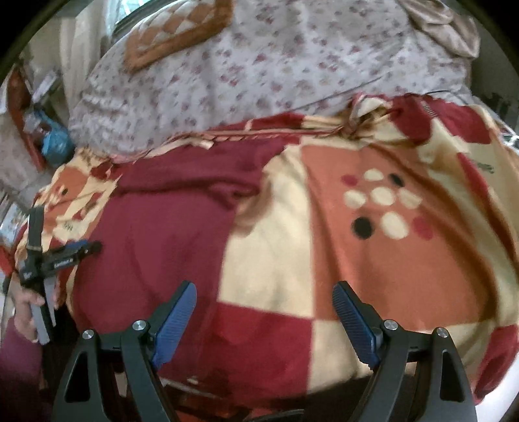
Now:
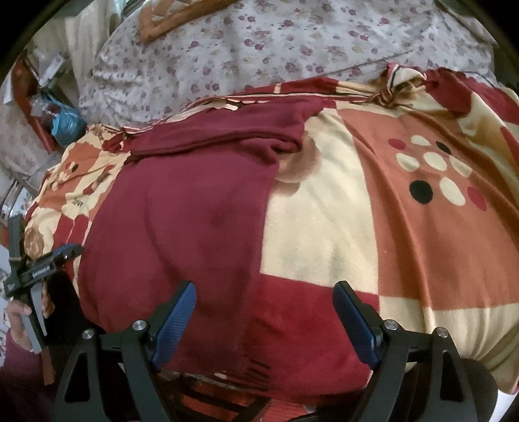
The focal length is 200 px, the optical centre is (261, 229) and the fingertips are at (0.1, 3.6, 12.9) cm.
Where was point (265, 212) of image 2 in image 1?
[223, 251]
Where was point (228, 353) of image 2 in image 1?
[193, 364]
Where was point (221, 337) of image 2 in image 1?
[187, 353]
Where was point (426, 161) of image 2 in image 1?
[373, 197]
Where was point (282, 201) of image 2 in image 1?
[238, 242]
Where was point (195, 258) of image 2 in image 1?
[167, 285]
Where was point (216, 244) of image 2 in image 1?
[184, 276]
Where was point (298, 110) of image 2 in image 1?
[258, 155]
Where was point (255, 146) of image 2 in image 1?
[219, 192]
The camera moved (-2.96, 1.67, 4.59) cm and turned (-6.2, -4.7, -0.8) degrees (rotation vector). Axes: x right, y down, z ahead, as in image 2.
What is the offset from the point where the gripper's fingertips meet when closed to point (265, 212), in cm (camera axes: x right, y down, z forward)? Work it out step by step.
Match in image 1: (223, 251)
Lens distortion: small
Without the rotation = (223, 251) rotated by (6.2, 4.7, 0.8) degrees = (240, 229)
Parallax in x = 240 - 265 = -25 px
Pixels from centre = 240 - 261 = -21 px
Depth = (focal length × move right - pixels from centre × move ahead) / parallax = (200 × (-2.96) - (-21) × 4.59) / (-25) = (-592 - (-96.39)) / (-25) = -495.61 / (-25) = 19.8 cm
Right of the camera = (x - centre x) × depth / focal length = (265 - 261) × 19.8 / 200 = 0.4 cm
Down from the camera = (y - centre y) × depth / focal length = (212 - 229) × 19.8 / 200 = -1.7 cm
From the fingertips = (right, down, depth) - fingertips = (0.4, -1.7, 19.8) - (0.1, 3.6, 12.9) = (0.3, -5.3, 6.9) cm
Between the fingers? no
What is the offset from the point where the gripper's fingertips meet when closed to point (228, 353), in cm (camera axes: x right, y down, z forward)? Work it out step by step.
Match in image 1: (193, 364)
Lens distortion: too large to triangulate
Estimated depth ≈ 13.8 cm
Right of the camera ≈ -2.7 cm
Down from the camera ≈ 10.0 cm
From the fingertips = (right, down, depth) - fingertips = (-2.7, 10.0, 13.8) - (0.1, 3.6, 12.9) = (-2.8, 6.4, 0.9) cm
Between the fingers? no
